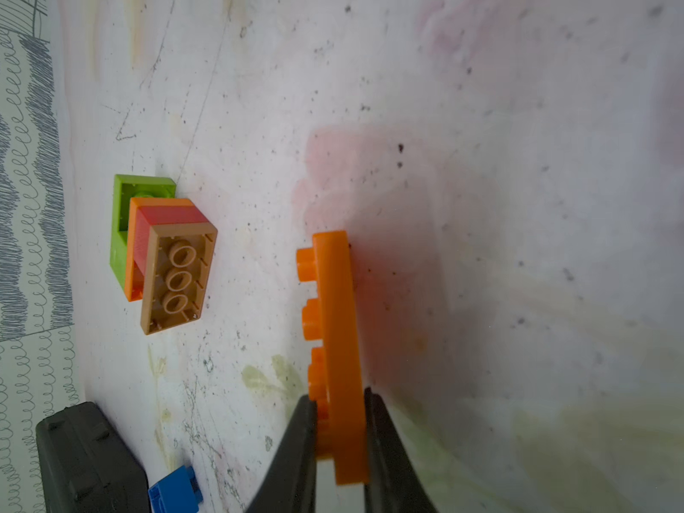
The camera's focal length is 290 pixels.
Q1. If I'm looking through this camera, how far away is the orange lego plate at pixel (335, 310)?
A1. The camera is 77 mm from the orange lego plate at pixel (335, 310).

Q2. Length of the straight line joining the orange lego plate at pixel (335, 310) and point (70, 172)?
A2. It's about 497 mm.

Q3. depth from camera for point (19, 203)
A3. Depth: 417 mm.

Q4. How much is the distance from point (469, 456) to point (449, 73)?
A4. My estimate is 105 mm.

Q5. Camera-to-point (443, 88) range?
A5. Its depth is about 80 mm.

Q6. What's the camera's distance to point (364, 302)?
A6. Close to 105 mm.

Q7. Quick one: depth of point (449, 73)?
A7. About 79 mm.

